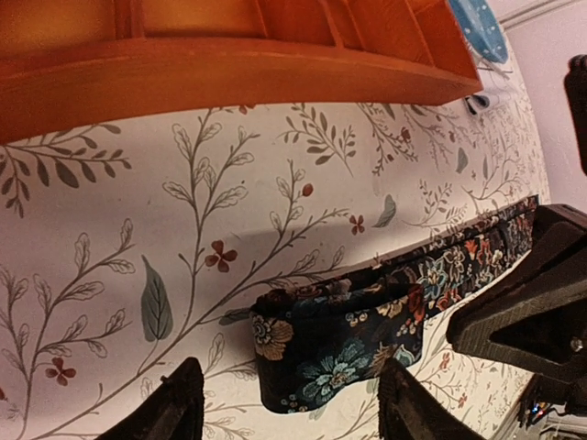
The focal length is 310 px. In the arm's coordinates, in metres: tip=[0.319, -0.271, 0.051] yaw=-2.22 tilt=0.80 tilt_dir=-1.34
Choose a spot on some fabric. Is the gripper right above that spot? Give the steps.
Fabric: pixel (326, 335)
Spot straight below the gripper: (266, 360)
Gap right in the image: about 0.017 m
Gap up in the image: about 0.010 m
Image right, in the arm's axes = (cos(yaw), sin(yaw)) = (cos(-2.22), sin(-2.22)) = (-0.605, -0.797)
Image up, in the arm's axes = (-sin(yaw), cos(yaw)) = (0.797, -0.605)
Move = gap right * image right + gap up * image up = 0.017 * (-0.605, -0.797) + 0.010 * (0.797, -0.605) = (-0.002, -0.020) m
Goal = tip + move = (0.319, -0.271) + (-0.002, -0.020) = (0.317, -0.291) m
Length of the move = sqrt((-0.002)^2 + (-0.020)^2) = 0.02010 m
Lined up (within 0.02 m)? 0.02010 >= 0.02, so no
